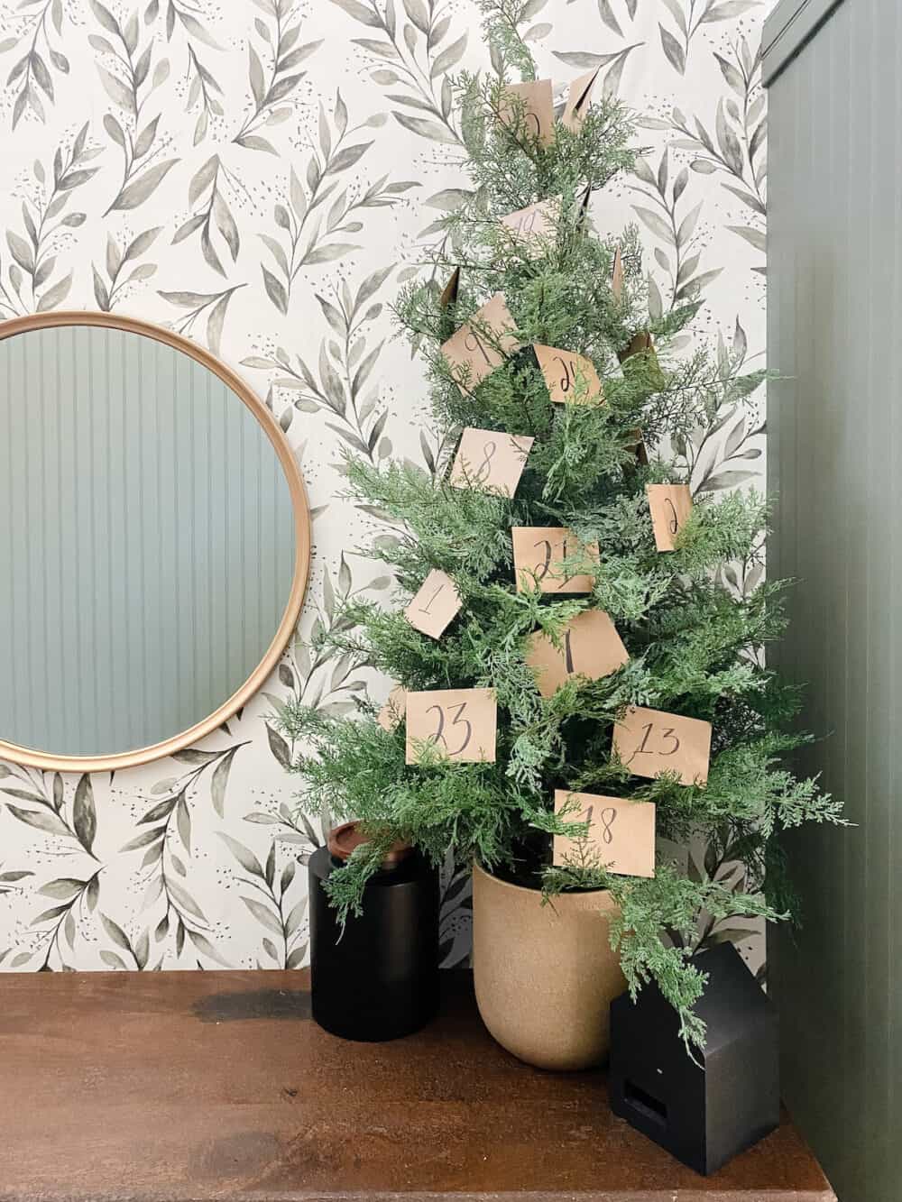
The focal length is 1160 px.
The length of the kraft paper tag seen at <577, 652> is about 0.09 m.
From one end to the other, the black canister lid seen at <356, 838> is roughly 0.10 m.
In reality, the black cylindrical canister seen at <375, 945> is 0.15 m wide.
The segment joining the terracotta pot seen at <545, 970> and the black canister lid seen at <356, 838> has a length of 0.30 m.
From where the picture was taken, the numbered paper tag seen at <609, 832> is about 1.12 m away.
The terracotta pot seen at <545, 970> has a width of 0.15 m.
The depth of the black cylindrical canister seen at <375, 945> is 1.32 m.
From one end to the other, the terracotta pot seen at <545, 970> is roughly 0.24 m.
